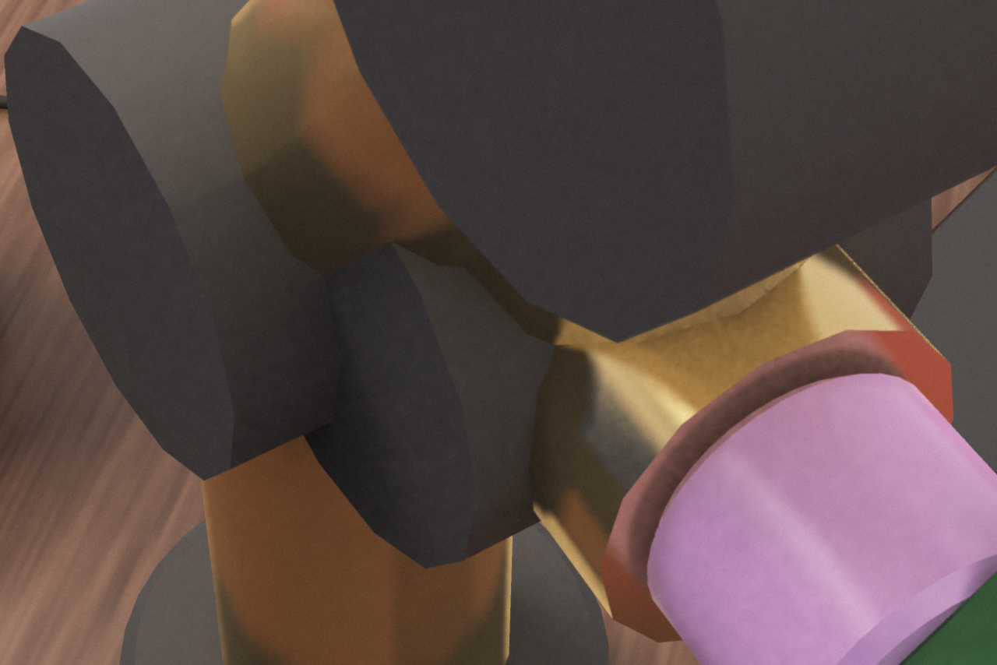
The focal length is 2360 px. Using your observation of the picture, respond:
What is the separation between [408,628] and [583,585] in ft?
0.271

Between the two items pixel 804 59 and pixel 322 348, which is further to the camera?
pixel 322 348

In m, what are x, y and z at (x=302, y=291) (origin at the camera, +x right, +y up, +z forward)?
(-0.033, 0.007, 0.397)

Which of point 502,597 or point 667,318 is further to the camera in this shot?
point 502,597

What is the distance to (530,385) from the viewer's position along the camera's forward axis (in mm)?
374

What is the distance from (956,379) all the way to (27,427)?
0.257 metres

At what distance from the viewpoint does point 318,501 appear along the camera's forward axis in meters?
0.466

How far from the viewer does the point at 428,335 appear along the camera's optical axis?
36.8 cm

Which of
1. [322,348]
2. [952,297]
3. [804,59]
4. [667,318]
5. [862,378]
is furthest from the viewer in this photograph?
[952,297]

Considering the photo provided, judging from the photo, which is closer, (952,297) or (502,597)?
(502,597)

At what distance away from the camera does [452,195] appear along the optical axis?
0.933 ft

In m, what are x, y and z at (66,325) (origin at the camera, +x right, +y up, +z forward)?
(-0.124, 0.002, 0.675)

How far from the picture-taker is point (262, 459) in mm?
463

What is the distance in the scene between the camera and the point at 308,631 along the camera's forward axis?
499mm

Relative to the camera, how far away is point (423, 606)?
497mm

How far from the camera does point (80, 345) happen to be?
670mm

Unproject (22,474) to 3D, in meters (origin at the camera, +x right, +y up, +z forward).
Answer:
(-0.129, -0.038, 0.637)

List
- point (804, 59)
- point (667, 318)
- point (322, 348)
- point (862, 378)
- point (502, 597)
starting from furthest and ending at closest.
1. point (502, 597)
2. point (322, 348)
3. point (862, 378)
4. point (667, 318)
5. point (804, 59)

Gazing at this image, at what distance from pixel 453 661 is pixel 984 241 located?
0.826 ft

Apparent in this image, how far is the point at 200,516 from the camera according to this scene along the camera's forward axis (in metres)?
0.628

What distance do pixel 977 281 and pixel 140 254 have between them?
33.7 centimetres

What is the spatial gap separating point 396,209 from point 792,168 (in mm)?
129
